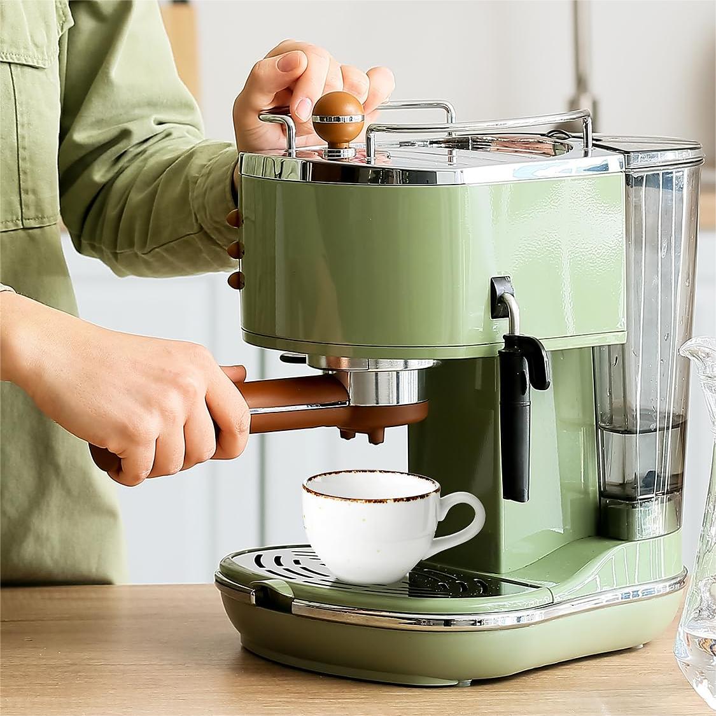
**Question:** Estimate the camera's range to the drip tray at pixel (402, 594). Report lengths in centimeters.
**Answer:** 92.9 cm

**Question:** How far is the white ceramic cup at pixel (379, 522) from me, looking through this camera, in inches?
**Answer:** 36.0 in

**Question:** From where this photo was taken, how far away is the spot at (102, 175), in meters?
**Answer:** 1.202 m

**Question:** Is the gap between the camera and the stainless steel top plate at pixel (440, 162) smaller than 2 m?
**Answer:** Yep

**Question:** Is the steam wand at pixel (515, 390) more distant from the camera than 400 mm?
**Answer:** Yep

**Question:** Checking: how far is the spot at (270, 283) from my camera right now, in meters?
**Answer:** 0.924 m

